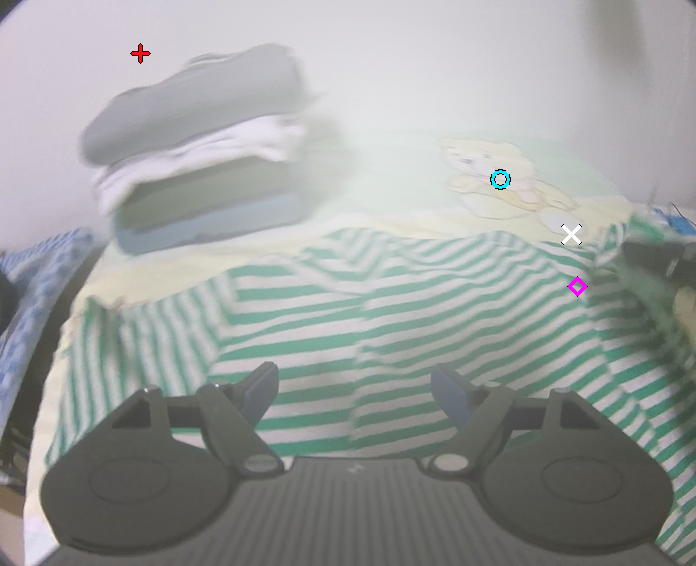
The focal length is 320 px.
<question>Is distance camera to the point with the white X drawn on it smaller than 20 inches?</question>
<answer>Yes</answer>
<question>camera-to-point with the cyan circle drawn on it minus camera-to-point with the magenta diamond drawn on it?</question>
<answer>7.3 inches</answer>
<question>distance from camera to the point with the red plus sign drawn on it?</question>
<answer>11.9 inches</answer>
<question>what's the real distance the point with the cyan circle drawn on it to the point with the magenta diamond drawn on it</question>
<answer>9.4 inches</answer>
